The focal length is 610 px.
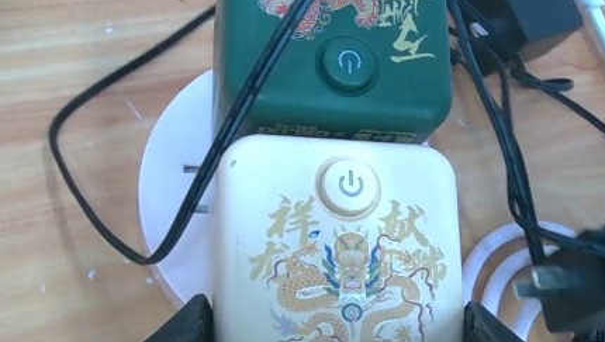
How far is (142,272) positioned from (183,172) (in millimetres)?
36

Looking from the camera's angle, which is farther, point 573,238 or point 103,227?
point 103,227

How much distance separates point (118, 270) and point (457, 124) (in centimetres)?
15.5

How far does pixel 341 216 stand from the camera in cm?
13.4

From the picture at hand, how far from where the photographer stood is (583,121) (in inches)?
11.67

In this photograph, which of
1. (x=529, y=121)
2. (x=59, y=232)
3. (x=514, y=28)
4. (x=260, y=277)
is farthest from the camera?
(x=529, y=121)

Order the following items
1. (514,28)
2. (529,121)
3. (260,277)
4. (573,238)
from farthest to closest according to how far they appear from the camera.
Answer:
(529,121) > (514,28) > (573,238) > (260,277)

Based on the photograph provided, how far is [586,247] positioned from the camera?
0.175 m

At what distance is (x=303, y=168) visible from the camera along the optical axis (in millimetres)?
136

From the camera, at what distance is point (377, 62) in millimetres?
148

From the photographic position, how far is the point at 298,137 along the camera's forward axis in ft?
0.487

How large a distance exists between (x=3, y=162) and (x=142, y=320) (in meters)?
0.067

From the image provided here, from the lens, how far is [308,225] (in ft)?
0.433

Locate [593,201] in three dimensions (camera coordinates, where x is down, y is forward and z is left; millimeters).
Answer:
(15, 281, -139)

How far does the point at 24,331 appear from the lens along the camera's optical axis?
0.188 meters

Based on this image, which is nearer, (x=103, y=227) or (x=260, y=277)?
(x=260, y=277)

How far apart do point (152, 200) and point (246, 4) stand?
84 millimetres

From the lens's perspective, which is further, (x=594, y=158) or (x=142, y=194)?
(x=594, y=158)

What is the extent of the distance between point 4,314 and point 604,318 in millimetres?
183

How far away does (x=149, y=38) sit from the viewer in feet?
0.775

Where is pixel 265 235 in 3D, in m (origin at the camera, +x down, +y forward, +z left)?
(0.014, 0.130, 0.008)

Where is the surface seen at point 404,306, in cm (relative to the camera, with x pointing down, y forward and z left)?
(3.0, 13.0, -2.2)

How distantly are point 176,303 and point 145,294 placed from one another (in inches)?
0.42
